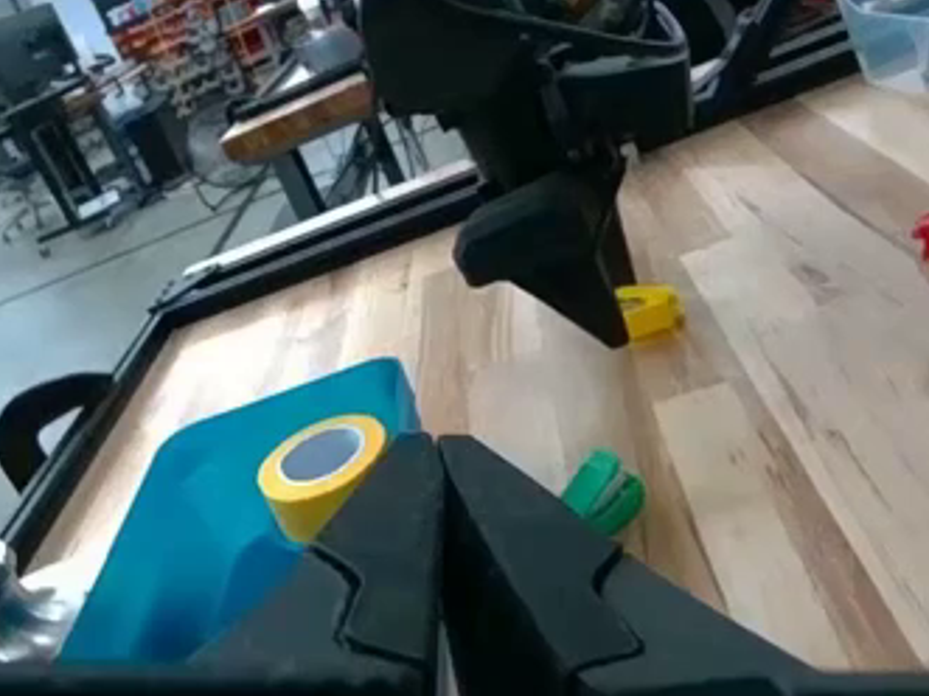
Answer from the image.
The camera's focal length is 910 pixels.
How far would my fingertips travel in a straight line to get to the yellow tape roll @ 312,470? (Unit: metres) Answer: 0.301
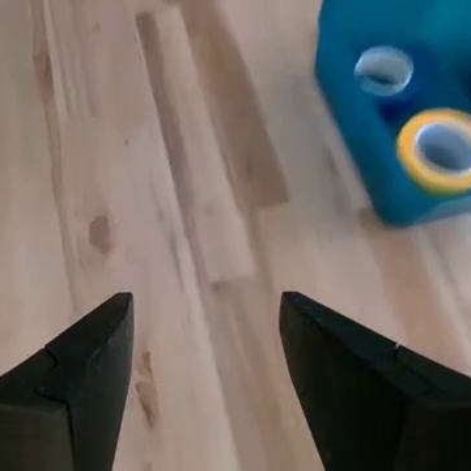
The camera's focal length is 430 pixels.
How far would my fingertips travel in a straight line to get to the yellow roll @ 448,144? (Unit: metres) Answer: 0.274
